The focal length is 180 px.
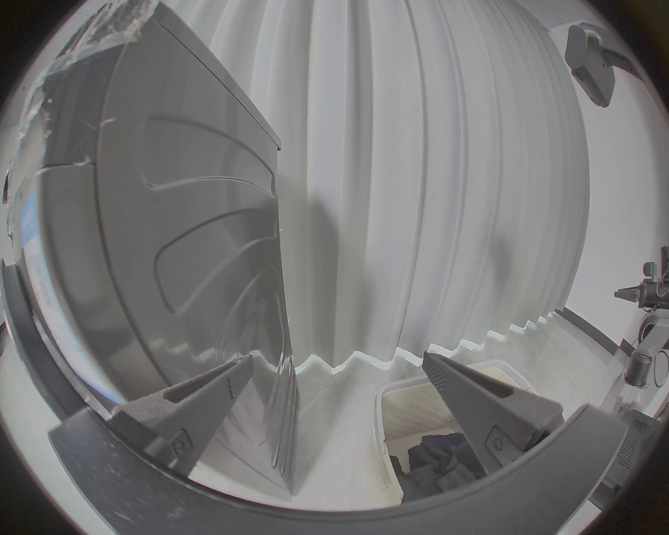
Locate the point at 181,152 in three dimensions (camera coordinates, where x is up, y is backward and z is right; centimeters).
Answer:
(8.0, -8.9, -10.6)

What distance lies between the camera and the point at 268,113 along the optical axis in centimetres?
39.1

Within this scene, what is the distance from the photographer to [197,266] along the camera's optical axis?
0.121m

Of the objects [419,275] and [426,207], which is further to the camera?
[419,275]

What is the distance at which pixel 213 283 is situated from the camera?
14.3cm

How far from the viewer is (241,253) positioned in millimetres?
205

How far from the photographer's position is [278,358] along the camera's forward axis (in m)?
0.351

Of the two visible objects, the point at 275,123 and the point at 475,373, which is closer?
the point at 475,373

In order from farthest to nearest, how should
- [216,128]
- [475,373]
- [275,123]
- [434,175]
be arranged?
1. [434,175]
2. [275,123]
3. [216,128]
4. [475,373]

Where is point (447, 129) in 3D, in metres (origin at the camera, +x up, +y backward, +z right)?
(0.475, -0.466, 0.391)

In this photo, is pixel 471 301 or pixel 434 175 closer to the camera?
pixel 434 175

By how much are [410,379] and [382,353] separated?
16.78 inches

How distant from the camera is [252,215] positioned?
0.232 meters

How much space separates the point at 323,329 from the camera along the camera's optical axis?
0.686m

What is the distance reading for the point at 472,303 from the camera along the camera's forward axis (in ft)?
2.236

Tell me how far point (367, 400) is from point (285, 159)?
872 millimetres

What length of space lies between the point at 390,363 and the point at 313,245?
0.638 m

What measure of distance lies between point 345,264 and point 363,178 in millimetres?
282

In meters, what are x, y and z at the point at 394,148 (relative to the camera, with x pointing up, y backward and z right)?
(0.378, -0.499, 0.193)

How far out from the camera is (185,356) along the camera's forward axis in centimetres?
9.8

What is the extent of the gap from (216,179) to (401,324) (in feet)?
2.396

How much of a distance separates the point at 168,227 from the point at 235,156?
0.419 ft

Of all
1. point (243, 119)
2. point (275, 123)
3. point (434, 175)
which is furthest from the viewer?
point (434, 175)
